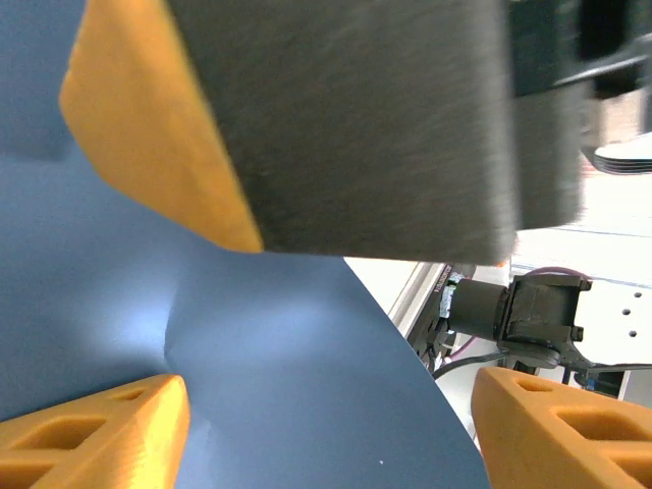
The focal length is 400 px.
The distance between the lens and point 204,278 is 4.0 inches.
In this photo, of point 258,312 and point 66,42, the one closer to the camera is point 66,42.
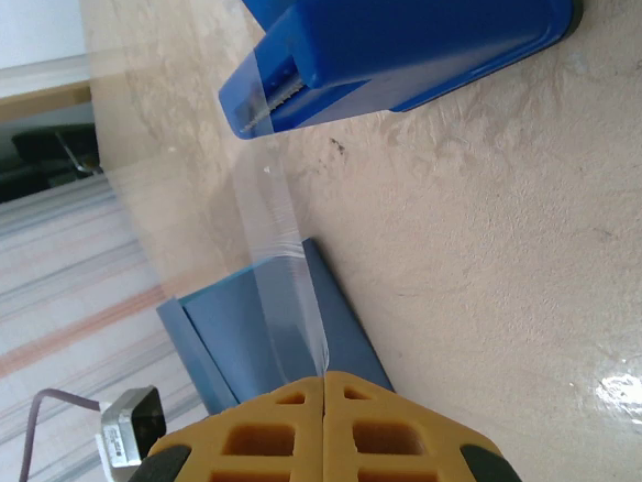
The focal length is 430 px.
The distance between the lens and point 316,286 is 9.3 inches.
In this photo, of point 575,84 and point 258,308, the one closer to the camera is point 575,84.
